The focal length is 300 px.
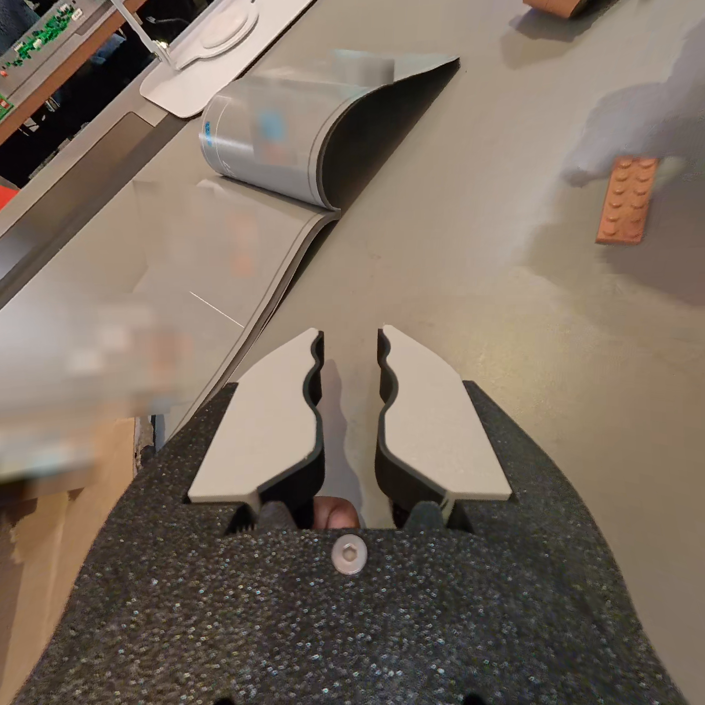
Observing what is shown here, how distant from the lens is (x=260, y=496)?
0.207 feet

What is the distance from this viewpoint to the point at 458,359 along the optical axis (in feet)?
0.47

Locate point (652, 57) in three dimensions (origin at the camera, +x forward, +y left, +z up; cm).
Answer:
(16.5, -16.7, 16.4)

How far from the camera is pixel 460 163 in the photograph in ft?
0.60

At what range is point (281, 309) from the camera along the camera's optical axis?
18.8 centimetres

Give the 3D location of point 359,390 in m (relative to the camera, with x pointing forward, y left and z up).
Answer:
(0.154, -0.004, -0.020)

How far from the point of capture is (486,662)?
3.9 centimetres

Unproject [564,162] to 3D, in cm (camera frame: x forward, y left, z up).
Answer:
(16.1, -11.5, 10.3)

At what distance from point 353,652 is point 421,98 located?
285 millimetres

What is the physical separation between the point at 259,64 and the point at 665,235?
37.8 centimetres

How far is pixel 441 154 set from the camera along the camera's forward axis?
7.45 inches

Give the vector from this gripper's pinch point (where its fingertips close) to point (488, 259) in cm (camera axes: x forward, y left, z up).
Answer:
(1.1, -7.2, 4.0)

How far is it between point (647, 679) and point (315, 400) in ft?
0.29

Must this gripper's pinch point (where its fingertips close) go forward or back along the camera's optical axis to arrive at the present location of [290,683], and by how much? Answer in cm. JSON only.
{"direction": "back", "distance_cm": 10.7}

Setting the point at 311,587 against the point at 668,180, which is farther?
the point at 668,180

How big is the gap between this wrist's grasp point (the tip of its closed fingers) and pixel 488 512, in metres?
0.10

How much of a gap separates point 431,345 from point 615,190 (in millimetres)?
115

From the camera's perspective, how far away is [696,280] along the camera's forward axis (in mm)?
124

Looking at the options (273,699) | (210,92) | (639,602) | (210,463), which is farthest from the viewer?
(210,92)

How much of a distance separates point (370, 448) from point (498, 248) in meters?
0.12

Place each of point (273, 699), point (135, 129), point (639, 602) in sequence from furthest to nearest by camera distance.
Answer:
point (135, 129)
point (639, 602)
point (273, 699)

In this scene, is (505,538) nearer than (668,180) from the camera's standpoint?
Yes

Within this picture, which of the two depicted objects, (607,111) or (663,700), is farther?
(607,111)

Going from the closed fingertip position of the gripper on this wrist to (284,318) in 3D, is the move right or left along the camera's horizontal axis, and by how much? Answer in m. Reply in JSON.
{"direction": "left", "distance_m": 0.042}

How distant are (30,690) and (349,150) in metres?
0.27

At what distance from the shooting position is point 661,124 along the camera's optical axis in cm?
15.1

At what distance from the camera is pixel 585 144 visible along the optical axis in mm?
160
